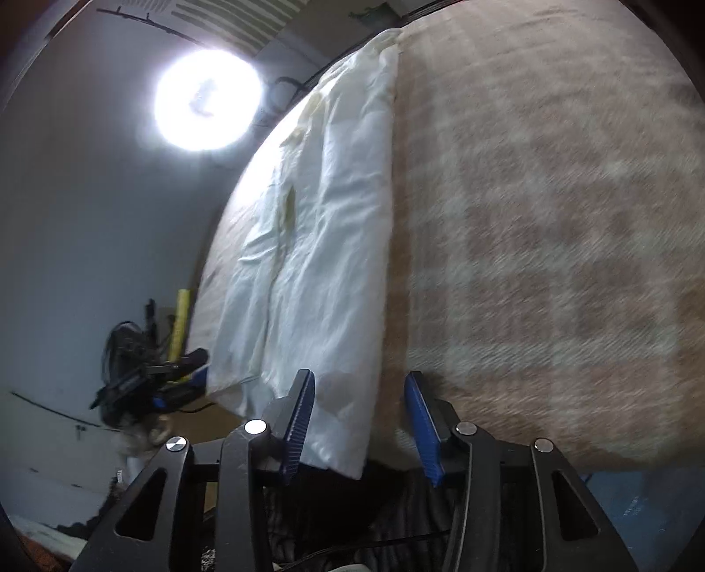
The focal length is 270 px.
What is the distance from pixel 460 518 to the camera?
0.044 metres

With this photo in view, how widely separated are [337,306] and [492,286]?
0.077 meters

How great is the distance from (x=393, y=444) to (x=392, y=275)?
90mm

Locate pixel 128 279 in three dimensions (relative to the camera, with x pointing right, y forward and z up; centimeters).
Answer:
(-204.0, 182.9, 23.8)

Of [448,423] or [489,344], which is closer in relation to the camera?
[448,423]

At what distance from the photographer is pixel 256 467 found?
0.063 m

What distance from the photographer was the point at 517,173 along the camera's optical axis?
105 millimetres

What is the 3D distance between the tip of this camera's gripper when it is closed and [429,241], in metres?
0.081

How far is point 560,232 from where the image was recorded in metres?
0.087

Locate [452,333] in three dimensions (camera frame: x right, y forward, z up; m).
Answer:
(0.044, 0.114, -0.012)

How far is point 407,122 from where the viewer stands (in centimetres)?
17.6

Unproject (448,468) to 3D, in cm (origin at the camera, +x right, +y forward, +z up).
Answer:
(2.7, 6.3, -4.6)

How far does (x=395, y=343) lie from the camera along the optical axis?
0.447 feet

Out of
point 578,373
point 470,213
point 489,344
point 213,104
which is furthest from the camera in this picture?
point 213,104

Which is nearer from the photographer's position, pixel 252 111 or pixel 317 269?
pixel 317 269

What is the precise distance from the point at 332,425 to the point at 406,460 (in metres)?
0.041

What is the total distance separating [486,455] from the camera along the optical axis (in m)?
0.061

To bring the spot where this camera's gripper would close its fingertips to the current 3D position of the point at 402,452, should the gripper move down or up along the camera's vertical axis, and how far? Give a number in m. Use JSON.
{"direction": "down", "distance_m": 0.035}

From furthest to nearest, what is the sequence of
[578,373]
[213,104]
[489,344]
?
[213,104] → [489,344] → [578,373]

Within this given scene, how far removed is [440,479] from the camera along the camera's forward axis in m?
0.062

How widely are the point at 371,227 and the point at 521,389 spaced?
11.1 cm

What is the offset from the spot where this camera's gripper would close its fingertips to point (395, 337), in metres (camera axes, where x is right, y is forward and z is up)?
(0.021, 0.008, 0.020)

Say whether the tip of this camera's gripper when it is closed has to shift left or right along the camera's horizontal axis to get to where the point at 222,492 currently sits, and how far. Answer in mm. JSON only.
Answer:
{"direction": "left", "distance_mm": 33}

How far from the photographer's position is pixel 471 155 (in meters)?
0.129

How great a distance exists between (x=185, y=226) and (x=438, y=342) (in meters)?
2.811

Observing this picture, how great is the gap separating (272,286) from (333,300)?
4.60 inches
